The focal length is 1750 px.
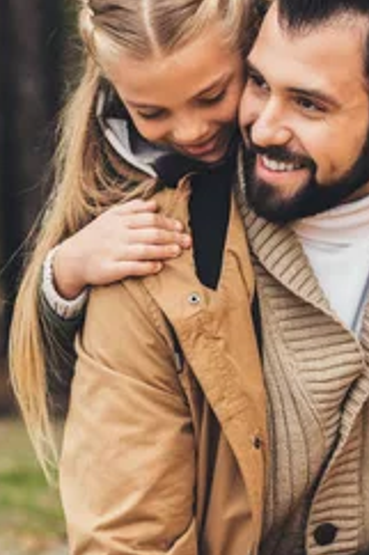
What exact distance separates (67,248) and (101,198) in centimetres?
18

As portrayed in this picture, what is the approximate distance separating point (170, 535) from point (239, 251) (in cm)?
44

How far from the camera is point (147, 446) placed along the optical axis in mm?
2600

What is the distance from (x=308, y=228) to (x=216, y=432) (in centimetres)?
35

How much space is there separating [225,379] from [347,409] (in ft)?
0.68

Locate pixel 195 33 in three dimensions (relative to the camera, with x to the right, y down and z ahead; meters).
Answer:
(0.02, -0.38, 2.73)

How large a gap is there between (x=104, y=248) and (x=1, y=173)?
18.6 meters

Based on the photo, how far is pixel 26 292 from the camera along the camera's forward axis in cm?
280

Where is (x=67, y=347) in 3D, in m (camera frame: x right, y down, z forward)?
(-0.19, 0.11, 2.84)

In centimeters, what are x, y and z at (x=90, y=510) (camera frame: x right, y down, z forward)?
(-14, 35, 263)

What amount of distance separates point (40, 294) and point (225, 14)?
1.73ft

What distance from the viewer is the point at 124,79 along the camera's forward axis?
2.77 meters

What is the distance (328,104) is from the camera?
2.61 m

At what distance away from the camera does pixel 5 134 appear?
21.3m

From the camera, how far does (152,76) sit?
107 inches

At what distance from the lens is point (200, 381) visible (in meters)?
2.57

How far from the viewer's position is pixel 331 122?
261cm

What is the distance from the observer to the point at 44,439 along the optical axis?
2939mm
